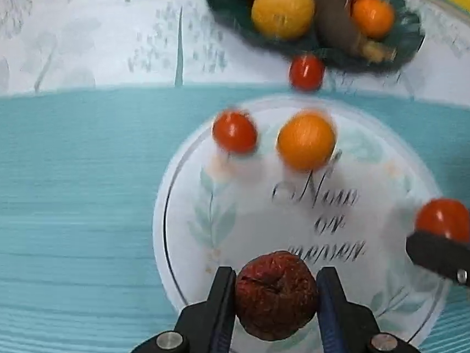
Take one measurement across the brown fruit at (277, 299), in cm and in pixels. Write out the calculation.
Actual size ≈ 2.8 cm
Opposite edges: (254, 259), (295, 332)
Apparent size = √((295 - 254)² + (332 - 259)²) = 84 px
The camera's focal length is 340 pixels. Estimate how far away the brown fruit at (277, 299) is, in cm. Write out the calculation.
Distance = focal length × actual size / apparent size = 340 × 2.8 / 84 = 11.3 cm
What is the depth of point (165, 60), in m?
0.257
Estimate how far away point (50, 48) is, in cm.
24.9
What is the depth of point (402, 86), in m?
0.291
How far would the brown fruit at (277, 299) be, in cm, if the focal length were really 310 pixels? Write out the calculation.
Distance = focal length × actual size / apparent size = 310 × 2.8 / 84 = 10.3 cm
